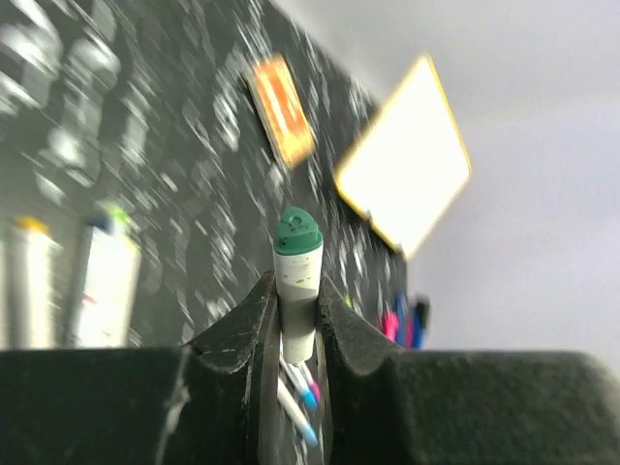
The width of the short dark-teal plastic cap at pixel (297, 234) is 0.5 inches.
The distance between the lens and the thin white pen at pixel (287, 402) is 16.2 inches.
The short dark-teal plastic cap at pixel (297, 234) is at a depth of 4.3 inches.
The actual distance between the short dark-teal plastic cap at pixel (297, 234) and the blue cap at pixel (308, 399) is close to 15.5 inches.
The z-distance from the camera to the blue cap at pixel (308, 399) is 17.7 inches.
